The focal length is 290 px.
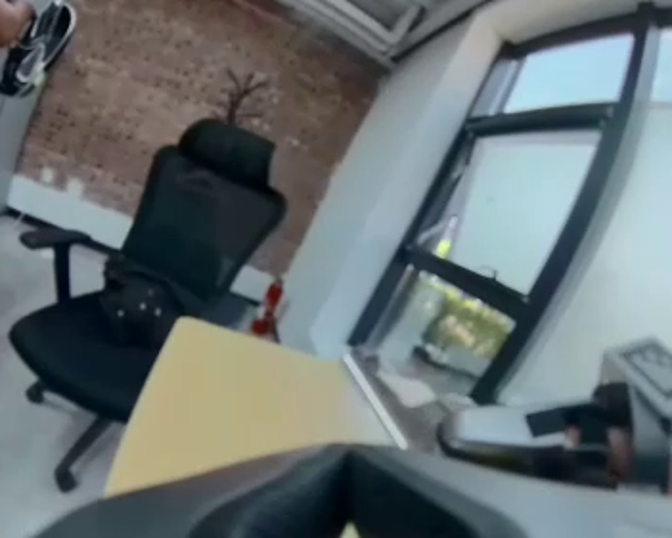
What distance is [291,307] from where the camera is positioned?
86.59 inches

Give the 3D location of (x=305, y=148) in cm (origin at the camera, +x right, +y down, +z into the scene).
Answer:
(-27.3, -107.6, 250.0)

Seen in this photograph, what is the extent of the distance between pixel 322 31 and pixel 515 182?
2199 mm

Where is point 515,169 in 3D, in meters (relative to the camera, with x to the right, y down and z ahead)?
(0.906, -0.525, 1.305)

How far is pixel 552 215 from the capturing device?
3.424ft

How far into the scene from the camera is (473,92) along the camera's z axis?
156.4 cm

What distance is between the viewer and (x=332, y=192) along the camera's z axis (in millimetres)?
2509

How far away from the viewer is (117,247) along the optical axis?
221.1 cm

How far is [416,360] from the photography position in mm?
1508

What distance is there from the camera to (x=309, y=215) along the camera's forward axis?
267.4cm

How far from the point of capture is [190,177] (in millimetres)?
958

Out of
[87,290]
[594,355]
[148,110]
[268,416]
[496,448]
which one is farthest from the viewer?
[148,110]

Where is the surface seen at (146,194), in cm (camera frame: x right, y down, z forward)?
(-68.4, -28.3, 94.3)

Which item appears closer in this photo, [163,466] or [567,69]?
[163,466]

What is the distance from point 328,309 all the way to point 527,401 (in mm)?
1124

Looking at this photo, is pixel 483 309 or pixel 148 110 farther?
pixel 148 110

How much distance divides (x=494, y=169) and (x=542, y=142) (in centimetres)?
29.7

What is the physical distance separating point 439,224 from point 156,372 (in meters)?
1.623

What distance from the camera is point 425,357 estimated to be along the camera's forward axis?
1.457m

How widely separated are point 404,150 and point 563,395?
1.394m

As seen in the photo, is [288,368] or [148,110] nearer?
[288,368]

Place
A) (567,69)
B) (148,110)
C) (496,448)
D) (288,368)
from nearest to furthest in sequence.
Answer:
(496,448)
(288,368)
(567,69)
(148,110)

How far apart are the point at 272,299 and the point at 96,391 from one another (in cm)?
161.0
